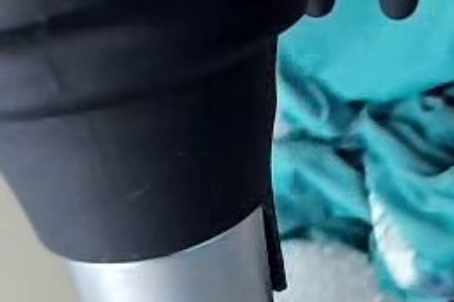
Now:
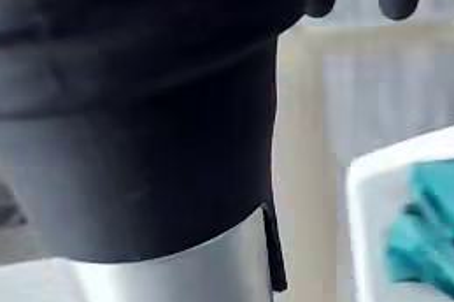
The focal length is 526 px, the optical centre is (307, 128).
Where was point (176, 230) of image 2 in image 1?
on the gripper
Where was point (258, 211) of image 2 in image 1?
on the gripper
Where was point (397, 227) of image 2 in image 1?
hidden
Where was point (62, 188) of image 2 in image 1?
on the gripper
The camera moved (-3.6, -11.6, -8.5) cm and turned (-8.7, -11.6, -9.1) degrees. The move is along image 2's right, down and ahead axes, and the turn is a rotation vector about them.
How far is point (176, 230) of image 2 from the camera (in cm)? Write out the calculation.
Same point in image 1: it moves with the camera, so can't triangulate
Depth ≈ 6.7 cm
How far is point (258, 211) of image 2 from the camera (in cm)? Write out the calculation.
Same point in image 1: it moves with the camera, so can't triangulate
Depth ≈ 7.5 cm
